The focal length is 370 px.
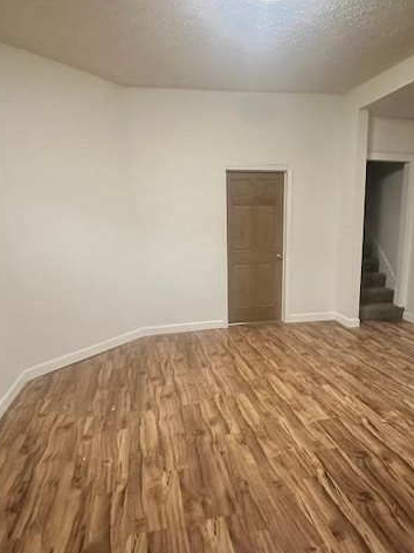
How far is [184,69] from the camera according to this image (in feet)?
12.3

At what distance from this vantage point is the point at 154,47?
3.24m

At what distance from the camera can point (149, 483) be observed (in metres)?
1.91

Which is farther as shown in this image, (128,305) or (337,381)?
(128,305)

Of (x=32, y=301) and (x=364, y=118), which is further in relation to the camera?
(x=364, y=118)

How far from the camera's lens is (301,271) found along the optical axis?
4.77 m

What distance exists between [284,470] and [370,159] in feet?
13.3

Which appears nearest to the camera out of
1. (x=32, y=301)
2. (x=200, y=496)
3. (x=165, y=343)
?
(x=200, y=496)

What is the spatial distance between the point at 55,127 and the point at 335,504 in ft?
11.9

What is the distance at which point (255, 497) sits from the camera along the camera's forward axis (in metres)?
1.75

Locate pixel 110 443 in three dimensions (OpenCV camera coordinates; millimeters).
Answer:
(-602, 1073, 2299)

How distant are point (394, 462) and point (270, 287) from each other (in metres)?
3.00

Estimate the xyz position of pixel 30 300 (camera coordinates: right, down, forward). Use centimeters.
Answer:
(-155, 24, 337)

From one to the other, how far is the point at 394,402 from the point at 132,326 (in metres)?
2.90

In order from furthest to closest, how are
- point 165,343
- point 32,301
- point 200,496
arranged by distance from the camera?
point 165,343 → point 32,301 → point 200,496

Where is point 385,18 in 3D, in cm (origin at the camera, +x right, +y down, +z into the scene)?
(128, -182, 267)

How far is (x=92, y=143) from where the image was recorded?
3.82 meters

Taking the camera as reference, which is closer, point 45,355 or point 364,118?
point 45,355

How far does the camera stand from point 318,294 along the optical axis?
15.9ft

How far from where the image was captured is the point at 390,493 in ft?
5.61

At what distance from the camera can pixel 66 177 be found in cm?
359

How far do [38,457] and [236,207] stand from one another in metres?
3.38

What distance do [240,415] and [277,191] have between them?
119 inches
